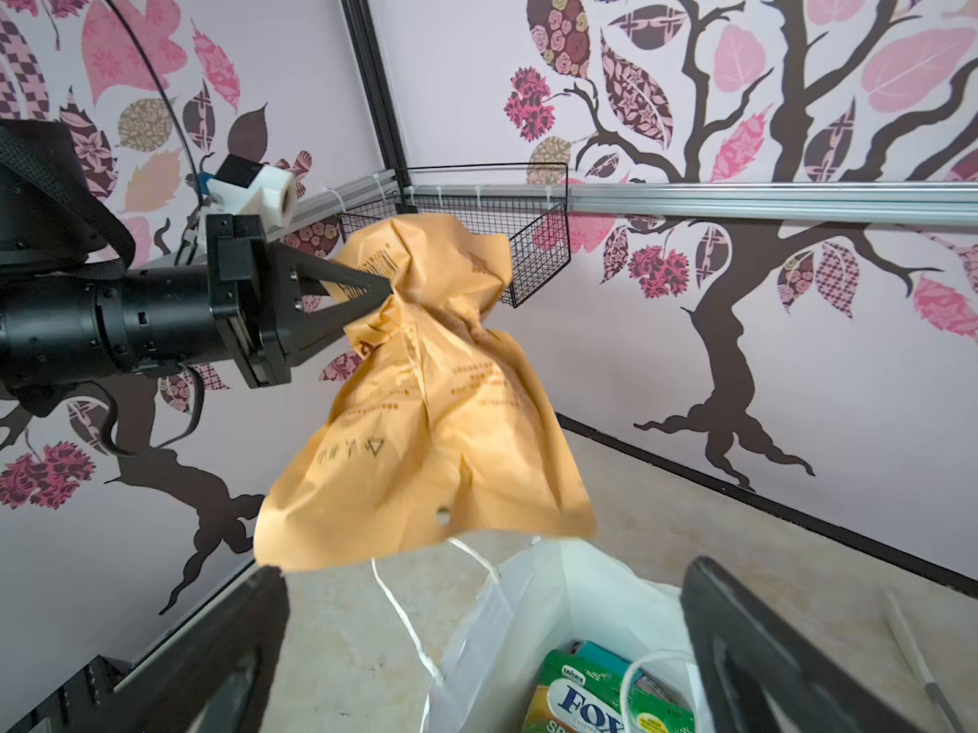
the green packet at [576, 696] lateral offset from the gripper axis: right 9 cm
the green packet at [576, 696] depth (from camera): 37 cm
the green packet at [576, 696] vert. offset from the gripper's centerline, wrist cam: down 34 cm
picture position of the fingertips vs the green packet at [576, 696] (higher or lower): higher
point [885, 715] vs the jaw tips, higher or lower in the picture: lower
